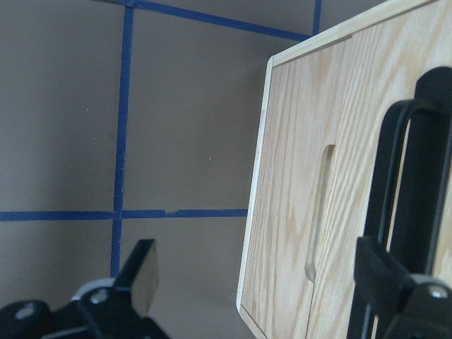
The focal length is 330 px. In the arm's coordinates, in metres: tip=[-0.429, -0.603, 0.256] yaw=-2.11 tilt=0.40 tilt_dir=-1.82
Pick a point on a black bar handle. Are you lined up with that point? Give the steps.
Black bar handle: at (431, 177)
Going straight down, the gripper lands at: (167, 183)
Gap right in the picture ~ 0.099 m
Gap up in the picture ~ 0.030 m
Picture right, in the arm's axes = (cos(yaw), sin(yaw)) = (cos(-2.11), sin(-2.11)) = (-0.513, -0.858)
Picture up, in the arm's axes = (-sin(yaw), cos(yaw)) = (0.858, -0.513)
Move = gap right * picture right + gap up * picture up = 0.099 * (-0.513, -0.858) + 0.030 * (0.858, -0.513) = (-0.025, -0.100) m
New position = tip + move = (-0.429, -0.603) + (-0.025, -0.100) = (-0.454, -0.703) m
Distance to move = sqrt((-0.025)**2 + (-0.100)**2) = 0.103 m
Lined up (within 0.02 m)? 0.103 >= 0.02, so no
